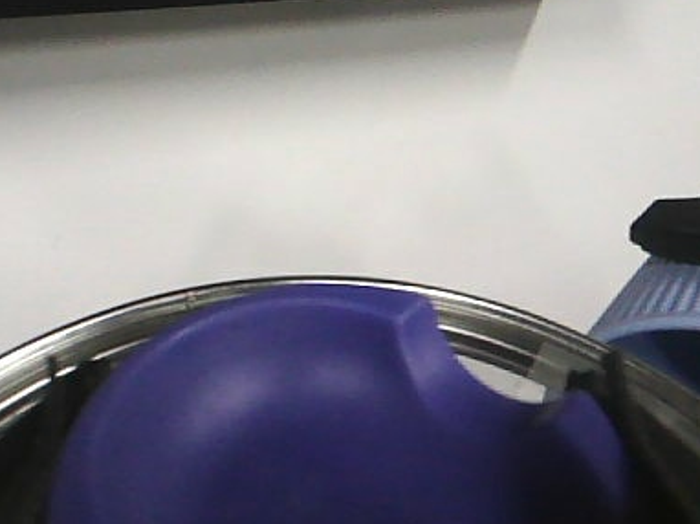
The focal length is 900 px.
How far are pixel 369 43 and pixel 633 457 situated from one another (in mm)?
357

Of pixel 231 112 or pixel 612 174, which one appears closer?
pixel 231 112

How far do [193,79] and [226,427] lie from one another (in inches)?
12.39

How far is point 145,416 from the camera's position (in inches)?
3.91

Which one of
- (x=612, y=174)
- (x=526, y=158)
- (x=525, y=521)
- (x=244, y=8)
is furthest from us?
(x=612, y=174)

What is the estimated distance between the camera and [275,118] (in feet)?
1.398

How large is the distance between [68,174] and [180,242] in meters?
0.065

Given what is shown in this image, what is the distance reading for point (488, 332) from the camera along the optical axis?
177 millimetres

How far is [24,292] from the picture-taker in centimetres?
39.7

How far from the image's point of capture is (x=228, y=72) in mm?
403

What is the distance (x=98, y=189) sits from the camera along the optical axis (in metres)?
0.394

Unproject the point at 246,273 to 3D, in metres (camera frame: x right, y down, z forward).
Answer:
(-0.052, 0.006, 0.456)

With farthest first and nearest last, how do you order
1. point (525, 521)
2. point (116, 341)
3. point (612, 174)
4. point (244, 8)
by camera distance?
1. point (612, 174)
2. point (244, 8)
3. point (116, 341)
4. point (525, 521)

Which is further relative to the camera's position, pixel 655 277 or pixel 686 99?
pixel 686 99

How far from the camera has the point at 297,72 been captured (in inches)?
16.58

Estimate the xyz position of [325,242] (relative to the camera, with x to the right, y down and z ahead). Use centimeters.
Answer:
(-1.3, -1.0, 47.3)

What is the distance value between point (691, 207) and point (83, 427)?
0.672ft

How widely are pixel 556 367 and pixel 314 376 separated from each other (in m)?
0.079

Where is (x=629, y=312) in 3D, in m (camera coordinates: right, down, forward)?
(0.074, 0.013, 0.243)

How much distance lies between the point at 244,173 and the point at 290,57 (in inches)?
2.34

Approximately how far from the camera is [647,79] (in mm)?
547

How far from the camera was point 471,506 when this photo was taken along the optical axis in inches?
3.95

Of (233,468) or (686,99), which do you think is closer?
(233,468)
